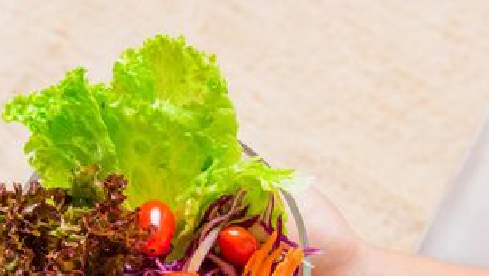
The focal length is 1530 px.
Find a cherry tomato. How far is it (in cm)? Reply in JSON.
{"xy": [156, 225], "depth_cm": 87.1}
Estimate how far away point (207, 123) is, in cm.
89.8
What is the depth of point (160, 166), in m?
0.91
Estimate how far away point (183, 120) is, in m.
0.89
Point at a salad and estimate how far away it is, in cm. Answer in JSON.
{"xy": [142, 233], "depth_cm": 84.7}
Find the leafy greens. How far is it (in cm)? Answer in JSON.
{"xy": [147, 131], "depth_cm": 89.0}
